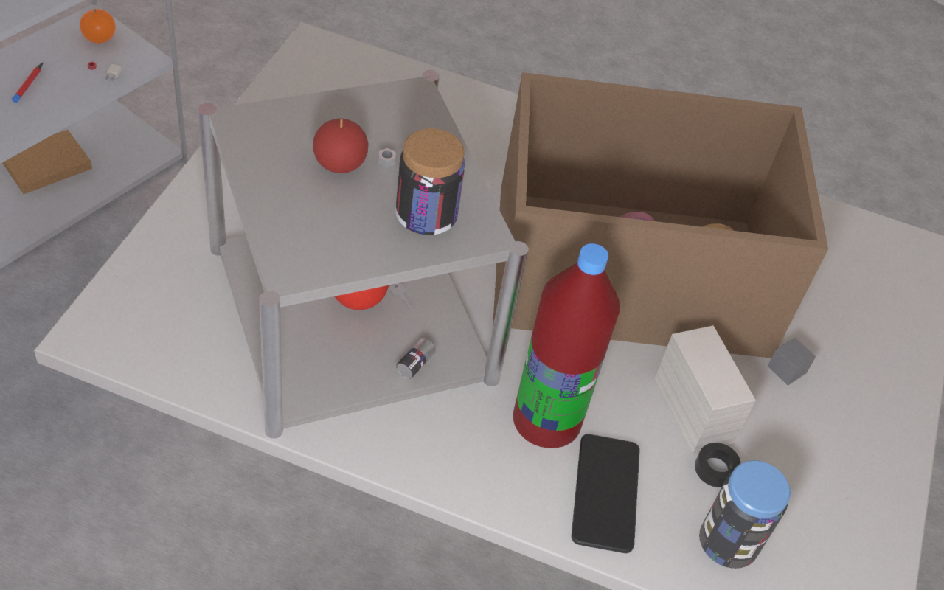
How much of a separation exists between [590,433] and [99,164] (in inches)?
65.44

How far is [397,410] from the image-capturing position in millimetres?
1462

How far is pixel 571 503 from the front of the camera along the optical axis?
55.28 inches

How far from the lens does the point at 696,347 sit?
1.453m

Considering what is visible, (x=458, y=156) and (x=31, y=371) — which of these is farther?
(x=31, y=371)

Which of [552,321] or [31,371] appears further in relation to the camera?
[31,371]

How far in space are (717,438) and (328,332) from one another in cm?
50.7

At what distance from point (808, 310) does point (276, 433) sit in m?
0.759

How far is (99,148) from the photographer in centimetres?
274.0

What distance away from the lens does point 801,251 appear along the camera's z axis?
1.421 meters

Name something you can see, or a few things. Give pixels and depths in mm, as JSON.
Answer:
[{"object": "phone", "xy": [606, 494], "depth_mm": 1408}, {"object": "nut", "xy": [385, 160], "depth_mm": 1369}]

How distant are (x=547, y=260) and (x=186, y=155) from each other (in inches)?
60.79

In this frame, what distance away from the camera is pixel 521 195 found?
1.415m

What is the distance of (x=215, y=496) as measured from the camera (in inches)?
87.08

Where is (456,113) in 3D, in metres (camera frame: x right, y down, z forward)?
(-0.025, -0.283, 1.829)

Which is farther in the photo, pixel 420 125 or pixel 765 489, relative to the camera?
pixel 420 125

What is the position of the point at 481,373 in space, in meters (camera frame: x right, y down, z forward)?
(0.013, 0.100, 1.490)

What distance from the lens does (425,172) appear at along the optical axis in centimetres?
123.8
